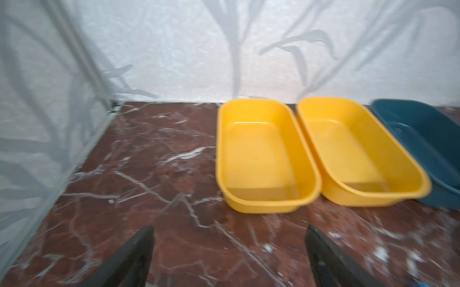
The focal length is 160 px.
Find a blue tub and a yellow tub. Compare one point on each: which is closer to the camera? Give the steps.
Blue tub: at (417, 128), depth ≈ 41.0 cm
Yellow tub: at (267, 173), depth ≈ 32.7 cm
Comparison: 32.7 < 41.0
Answer: yellow tub
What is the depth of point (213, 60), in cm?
43.7
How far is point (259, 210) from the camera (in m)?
0.260
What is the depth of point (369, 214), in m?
0.285
